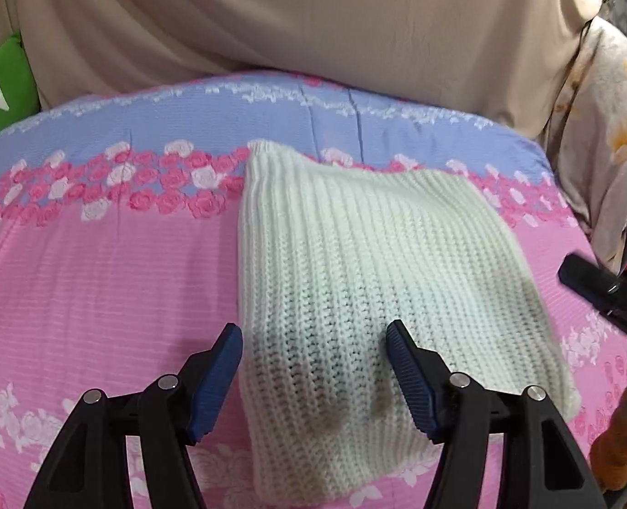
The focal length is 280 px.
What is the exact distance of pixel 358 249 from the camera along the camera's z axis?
0.532 feet

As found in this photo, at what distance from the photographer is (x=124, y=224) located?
8.49 inches

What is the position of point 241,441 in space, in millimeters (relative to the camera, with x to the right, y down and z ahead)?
(-43, 113, 138)

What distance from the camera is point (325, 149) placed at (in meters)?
0.334

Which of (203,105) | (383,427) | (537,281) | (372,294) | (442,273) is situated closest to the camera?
(383,427)

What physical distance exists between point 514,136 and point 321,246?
0.560 meters

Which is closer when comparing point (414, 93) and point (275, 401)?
point (275, 401)

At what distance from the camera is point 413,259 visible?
16.9 cm

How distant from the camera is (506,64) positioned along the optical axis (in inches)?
14.80

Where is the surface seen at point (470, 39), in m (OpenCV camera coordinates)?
(0.301, -0.413, 0.356)

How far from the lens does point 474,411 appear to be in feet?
0.188

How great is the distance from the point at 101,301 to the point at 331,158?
284 millimetres

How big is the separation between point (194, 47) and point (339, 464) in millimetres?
613

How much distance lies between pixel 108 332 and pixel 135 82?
1.750ft

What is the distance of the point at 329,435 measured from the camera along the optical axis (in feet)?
0.355

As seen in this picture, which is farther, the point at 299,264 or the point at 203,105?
the point at 203,105

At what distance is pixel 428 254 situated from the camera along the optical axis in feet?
0.573

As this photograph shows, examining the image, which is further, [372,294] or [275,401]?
[372,294]

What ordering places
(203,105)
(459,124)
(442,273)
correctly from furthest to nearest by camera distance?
(459,124) > (203,105) > (442,273)

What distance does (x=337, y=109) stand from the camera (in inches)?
15.82

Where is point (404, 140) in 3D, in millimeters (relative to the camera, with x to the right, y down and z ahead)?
(137, -172, 385)

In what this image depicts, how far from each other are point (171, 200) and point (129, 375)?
0.545ft

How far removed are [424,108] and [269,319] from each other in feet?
1.647
